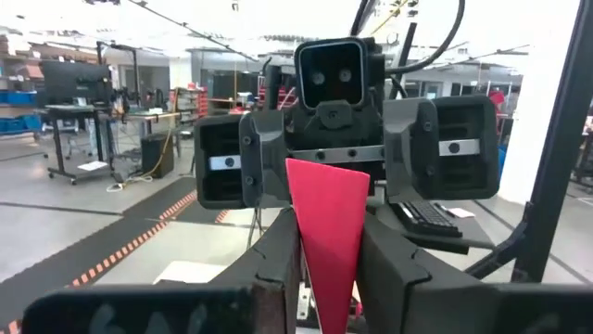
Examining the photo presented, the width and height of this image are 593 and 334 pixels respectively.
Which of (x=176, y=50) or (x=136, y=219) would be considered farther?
(x=176, y=50)

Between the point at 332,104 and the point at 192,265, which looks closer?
the point at 332,104

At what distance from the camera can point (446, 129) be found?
0.568ft

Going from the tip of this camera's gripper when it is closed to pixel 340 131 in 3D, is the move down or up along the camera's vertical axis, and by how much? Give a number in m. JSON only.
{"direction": "up", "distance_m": 0.042}

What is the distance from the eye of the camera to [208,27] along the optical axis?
493.2cm

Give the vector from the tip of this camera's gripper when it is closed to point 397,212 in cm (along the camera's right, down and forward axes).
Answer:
(31.5, 12.4, 88.6)

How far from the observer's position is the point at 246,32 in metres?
4.954

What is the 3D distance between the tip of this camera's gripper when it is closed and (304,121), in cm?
9.4

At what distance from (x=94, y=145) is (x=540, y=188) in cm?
486.6

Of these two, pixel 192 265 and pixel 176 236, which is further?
pixel 176 236

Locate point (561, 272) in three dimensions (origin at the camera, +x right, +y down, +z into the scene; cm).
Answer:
(193.1, 75.5, 218.9)

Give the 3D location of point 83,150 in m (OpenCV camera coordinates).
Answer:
(-3.184, -0.281, 4.396)

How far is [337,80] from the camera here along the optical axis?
195 mm

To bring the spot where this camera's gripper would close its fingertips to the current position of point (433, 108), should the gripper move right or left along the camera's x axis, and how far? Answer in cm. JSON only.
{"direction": "right", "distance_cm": 6.0}

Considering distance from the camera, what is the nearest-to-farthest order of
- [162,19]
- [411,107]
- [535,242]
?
[411,107] < [535,242] < [162,19]

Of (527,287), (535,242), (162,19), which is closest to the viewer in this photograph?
(527,287)

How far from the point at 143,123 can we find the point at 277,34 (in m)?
2.538

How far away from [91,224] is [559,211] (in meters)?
3.215

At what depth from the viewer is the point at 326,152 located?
17.6 cm

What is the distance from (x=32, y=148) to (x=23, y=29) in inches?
74.22

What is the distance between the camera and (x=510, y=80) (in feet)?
15.583

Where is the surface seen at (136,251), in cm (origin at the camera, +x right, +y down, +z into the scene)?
(-126.0, 63.6, 231.2)

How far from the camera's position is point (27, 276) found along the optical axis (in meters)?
1.966

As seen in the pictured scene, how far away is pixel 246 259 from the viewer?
6.8cm

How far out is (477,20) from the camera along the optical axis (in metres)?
4.227

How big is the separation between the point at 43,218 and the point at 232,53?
12.079ft

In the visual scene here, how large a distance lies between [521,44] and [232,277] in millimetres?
5688
